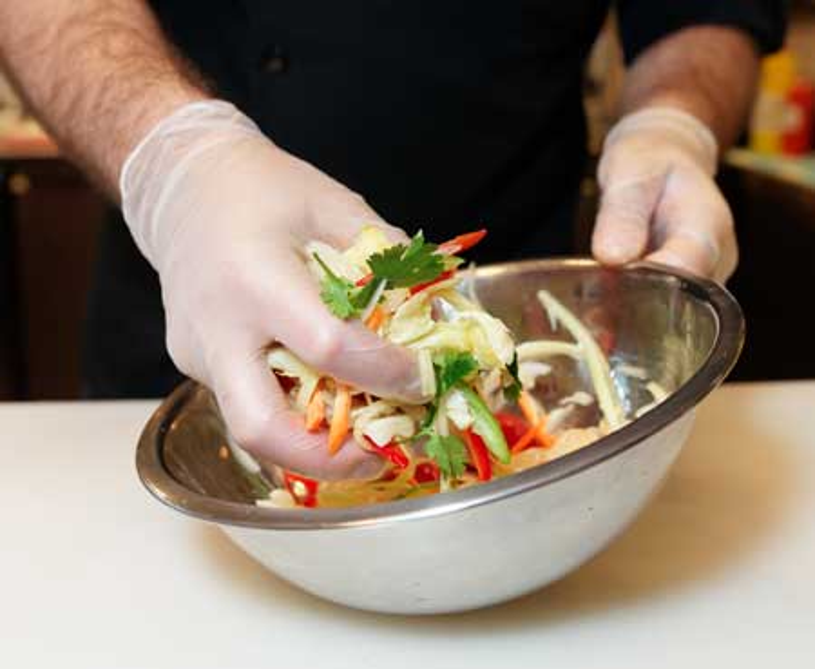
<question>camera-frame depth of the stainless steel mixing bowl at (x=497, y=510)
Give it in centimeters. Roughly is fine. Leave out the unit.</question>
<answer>81</answer>
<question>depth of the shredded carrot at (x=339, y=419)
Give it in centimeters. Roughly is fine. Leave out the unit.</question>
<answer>86</answer>
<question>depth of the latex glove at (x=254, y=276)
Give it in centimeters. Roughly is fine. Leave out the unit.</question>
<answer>87</answer>
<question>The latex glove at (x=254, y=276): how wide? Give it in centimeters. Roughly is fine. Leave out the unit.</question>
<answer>11</answer>
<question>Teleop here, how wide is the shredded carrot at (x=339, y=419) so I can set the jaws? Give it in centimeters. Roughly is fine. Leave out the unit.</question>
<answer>1</answer>
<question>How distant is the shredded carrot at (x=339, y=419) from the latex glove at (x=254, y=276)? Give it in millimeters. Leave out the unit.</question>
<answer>79</answer>
